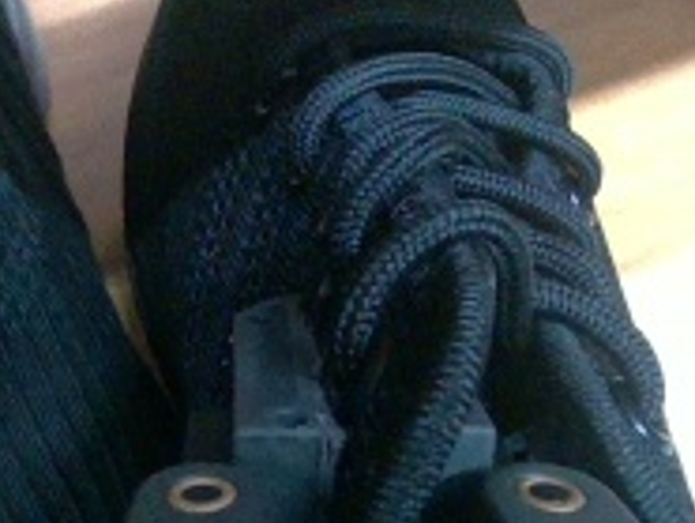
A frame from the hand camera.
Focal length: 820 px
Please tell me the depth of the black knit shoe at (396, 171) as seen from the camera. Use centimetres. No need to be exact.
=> 10 centimetres
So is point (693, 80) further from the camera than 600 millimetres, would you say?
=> no
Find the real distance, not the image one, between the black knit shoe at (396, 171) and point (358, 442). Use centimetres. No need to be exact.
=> 3 centimetres
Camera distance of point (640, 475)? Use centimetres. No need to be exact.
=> 8 centimetres
